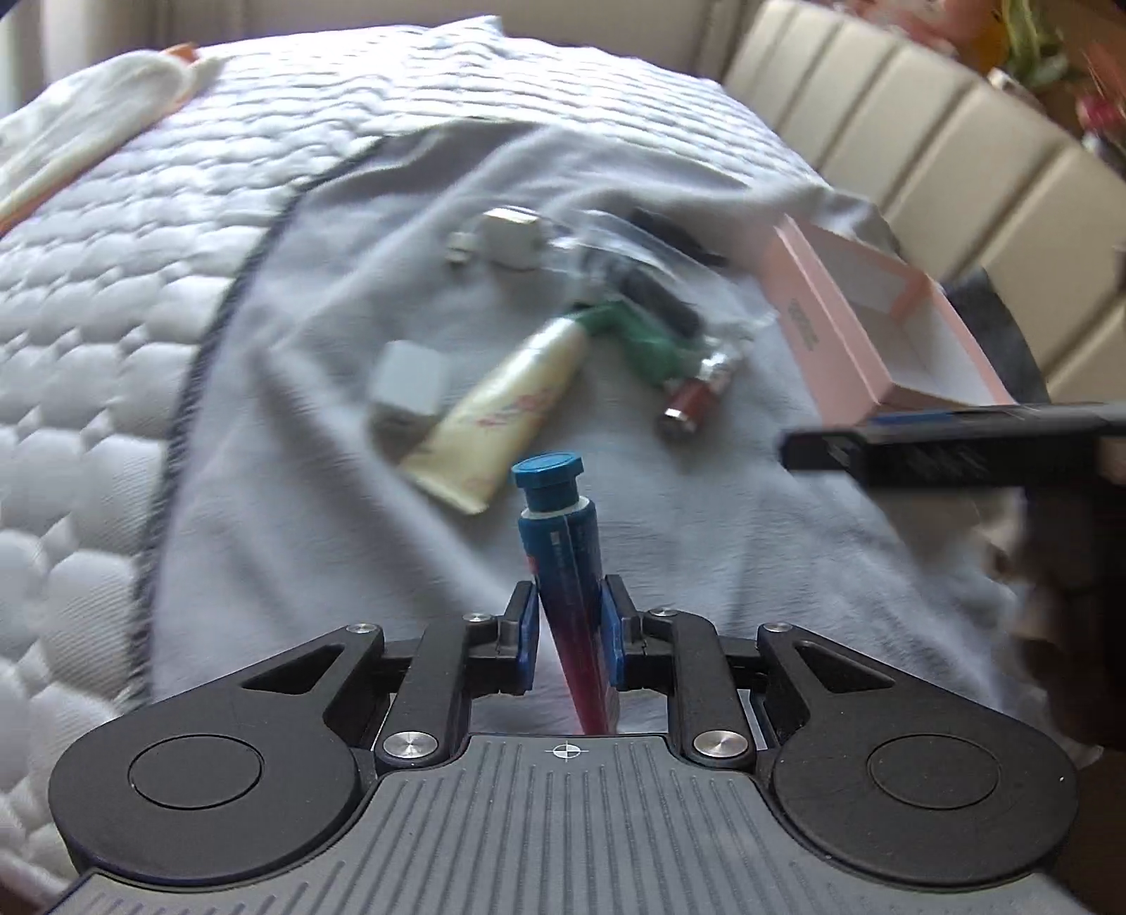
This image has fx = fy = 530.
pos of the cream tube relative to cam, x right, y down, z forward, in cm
-4.7, -0.4, 24.7

